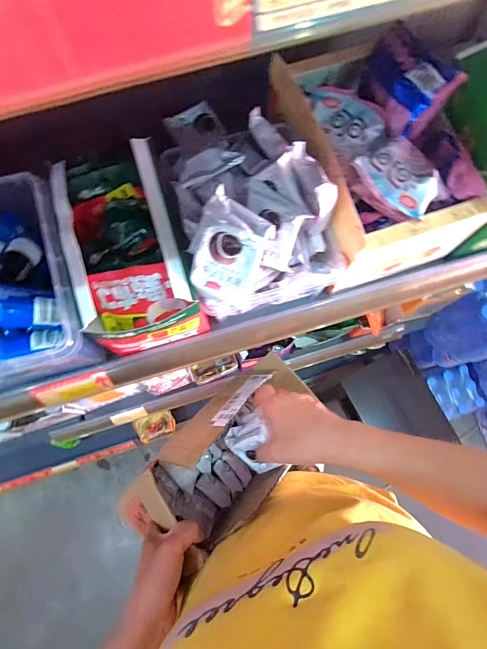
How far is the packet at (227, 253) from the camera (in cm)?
32.5
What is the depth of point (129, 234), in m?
0.329
